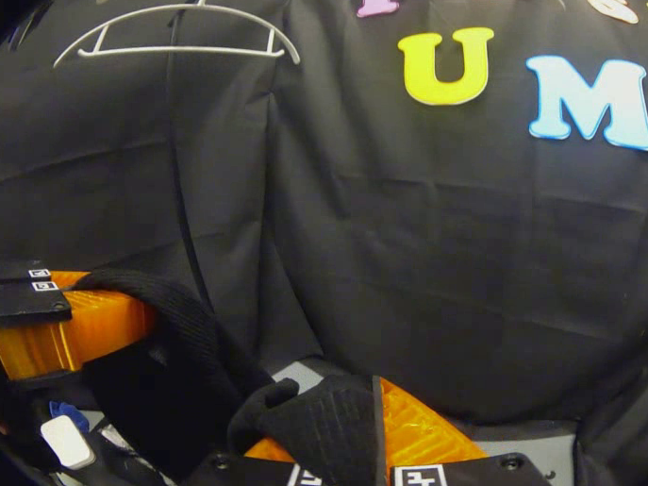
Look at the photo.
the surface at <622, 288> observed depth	46.6 cm
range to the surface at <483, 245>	70.2 cm
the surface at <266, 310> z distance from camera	106.8 cm
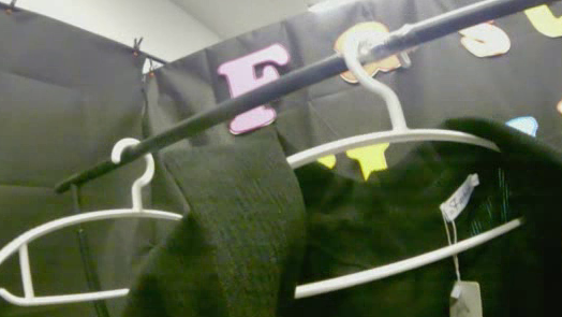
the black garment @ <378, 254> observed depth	22.7 cm
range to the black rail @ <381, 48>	25.0 cm
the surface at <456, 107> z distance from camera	89.7 cm
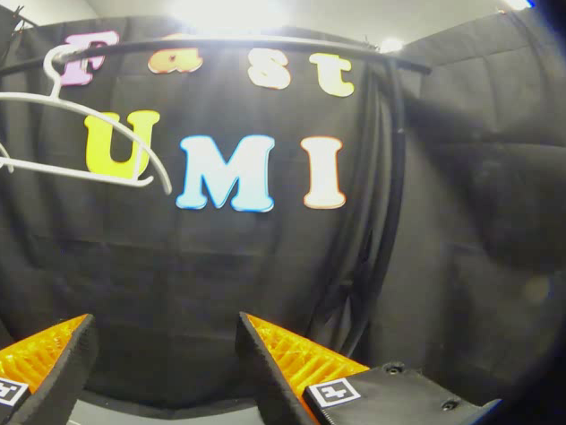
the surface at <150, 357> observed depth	89.2 cm
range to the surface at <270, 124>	103.8 cm
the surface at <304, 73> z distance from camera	108.6 cm
